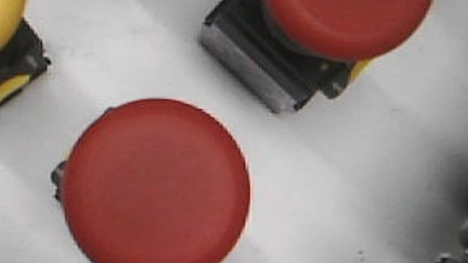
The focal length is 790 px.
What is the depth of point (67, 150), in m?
0.231
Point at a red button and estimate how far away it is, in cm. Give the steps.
Pixel: (153, 177)
Endpoints: (91, 257), (222, 126)
Apparent size = sqrt((222 - 91)**2 + (257 - 126)**2) = 185 px
True size ~ 3.8 cm
Distance from the camera = focal length * true size / apparent size = 790 * 3.8 / 185 = 16.2 cm
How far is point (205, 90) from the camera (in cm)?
23.7
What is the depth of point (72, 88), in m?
0.232
